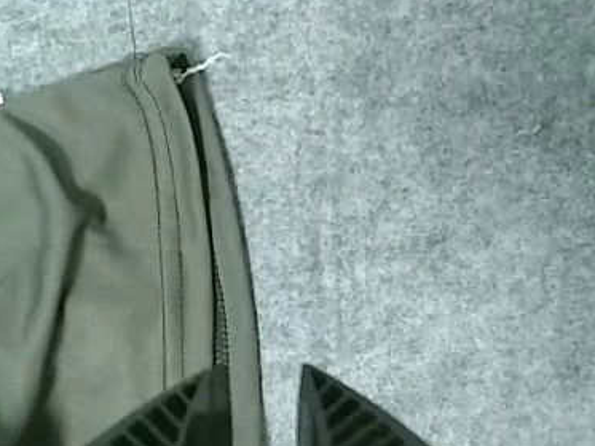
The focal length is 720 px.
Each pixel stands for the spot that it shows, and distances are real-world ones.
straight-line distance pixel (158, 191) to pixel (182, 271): 0.031 m
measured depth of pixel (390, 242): 0.258 m
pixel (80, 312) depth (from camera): 0.262 m
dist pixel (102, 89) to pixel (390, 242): 0.119 m
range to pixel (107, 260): 0.263 m
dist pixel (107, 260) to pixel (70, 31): 0.087 m
